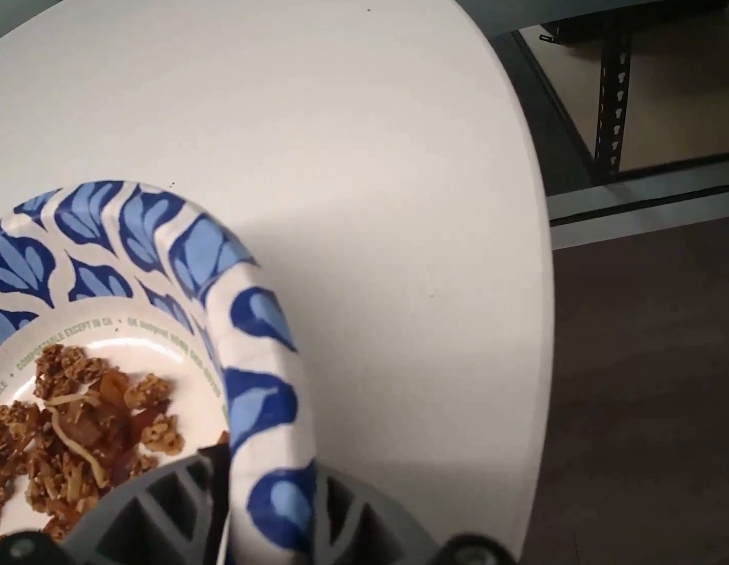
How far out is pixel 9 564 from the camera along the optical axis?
58 mm

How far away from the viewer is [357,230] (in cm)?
17.4

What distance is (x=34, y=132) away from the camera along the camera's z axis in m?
0.314

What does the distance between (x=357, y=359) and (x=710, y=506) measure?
0.807 meters

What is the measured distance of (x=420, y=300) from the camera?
15.1 centimetres

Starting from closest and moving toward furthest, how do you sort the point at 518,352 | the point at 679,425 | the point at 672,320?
the point at 518,352
the point at 679,425
the point at 672,320

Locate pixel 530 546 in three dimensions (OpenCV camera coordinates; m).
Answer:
(0.254, 0.382, 0.721)

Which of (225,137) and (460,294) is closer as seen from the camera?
(460,294)

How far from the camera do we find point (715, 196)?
0.984 m

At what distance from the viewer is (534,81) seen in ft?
4.268

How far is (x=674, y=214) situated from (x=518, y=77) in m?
0.555

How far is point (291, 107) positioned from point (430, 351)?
0.143 m

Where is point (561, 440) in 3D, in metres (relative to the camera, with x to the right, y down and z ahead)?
(0.315, 0.243, 0.802)

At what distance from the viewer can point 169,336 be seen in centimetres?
15.7

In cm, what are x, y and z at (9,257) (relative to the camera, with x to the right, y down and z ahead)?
(-12.3, -1.1, 15.1)

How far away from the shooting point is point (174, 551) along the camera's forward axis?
0.241 ft

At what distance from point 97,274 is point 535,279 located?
5.44 inches

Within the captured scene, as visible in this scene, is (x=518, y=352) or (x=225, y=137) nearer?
(x=518, y=352)

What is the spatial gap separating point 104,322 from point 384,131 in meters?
0.130

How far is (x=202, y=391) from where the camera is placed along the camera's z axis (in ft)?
0.477

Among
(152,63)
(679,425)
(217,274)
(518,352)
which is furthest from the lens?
(679,425)

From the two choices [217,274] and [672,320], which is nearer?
[217,274]

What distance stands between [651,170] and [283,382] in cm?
114.2
